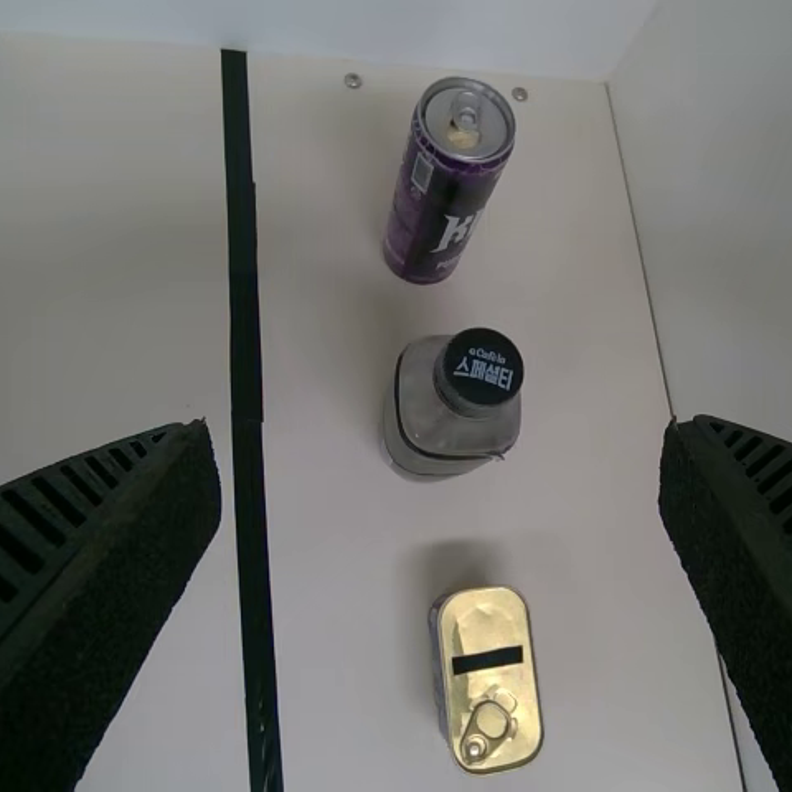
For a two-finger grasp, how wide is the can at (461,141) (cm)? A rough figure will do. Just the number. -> 6
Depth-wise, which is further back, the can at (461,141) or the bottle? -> can
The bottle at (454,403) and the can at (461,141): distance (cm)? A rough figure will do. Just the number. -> 15
